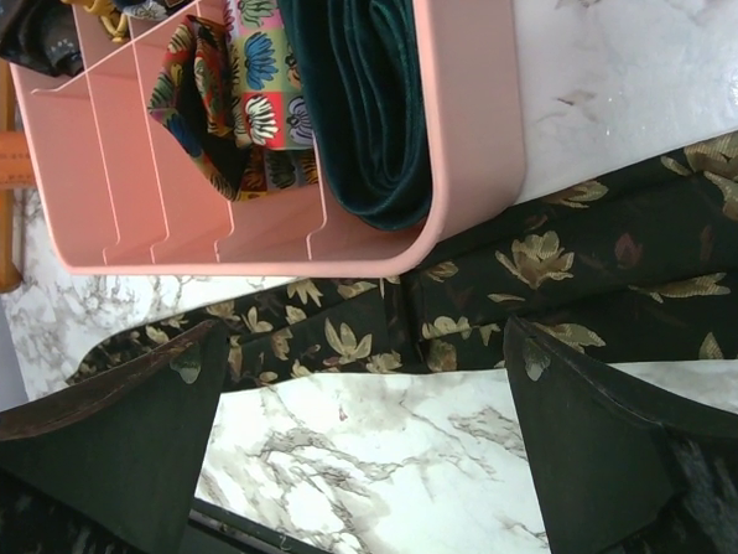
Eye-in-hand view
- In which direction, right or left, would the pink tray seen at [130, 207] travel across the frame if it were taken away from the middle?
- Left
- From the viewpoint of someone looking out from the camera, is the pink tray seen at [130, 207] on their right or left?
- Left
